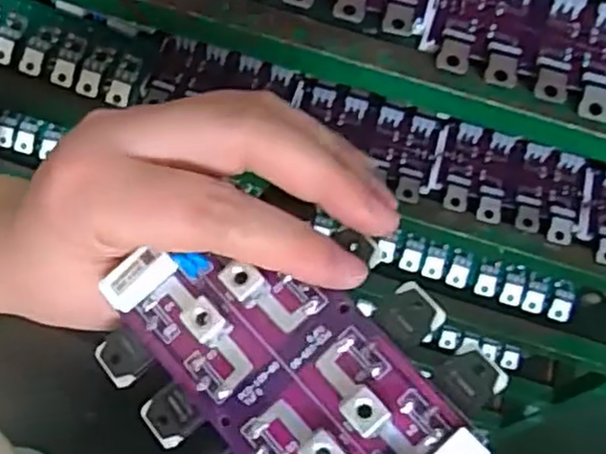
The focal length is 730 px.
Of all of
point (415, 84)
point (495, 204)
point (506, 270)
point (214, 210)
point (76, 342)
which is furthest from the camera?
point (76, 342)

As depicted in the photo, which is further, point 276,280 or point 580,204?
point 580,204

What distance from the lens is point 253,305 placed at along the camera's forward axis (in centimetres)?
21.6

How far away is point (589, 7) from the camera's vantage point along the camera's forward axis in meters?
0.410

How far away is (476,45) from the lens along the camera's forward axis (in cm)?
39.1

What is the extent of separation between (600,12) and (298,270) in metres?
0.289

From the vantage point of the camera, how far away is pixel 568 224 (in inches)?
20.58

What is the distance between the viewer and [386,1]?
0.397 m

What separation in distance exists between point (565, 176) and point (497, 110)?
17.6 cm

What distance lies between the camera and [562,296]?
65.7 centimetres

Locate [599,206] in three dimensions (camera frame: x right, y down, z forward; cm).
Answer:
(21.0, -1.4, 53.8)

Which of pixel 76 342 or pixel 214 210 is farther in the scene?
pixel 76 342

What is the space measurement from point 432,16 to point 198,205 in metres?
0.248

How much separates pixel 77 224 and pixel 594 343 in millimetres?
556

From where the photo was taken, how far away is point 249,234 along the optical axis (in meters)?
0.198

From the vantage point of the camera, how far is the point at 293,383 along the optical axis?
0.683 feet

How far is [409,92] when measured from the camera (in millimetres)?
394

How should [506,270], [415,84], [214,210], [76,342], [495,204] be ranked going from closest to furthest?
[214,210], [415,84], [495,204], [506,270], [76,342]

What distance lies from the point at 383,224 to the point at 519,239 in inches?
12.90

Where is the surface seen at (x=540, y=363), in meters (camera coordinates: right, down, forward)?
(0.249, 0.145, 0.785)

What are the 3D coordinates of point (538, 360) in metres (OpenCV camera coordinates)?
(0.247, 0.142, 0.785)

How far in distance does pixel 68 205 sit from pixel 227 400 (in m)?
0.072

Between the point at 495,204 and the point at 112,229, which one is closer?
the point at 112,229
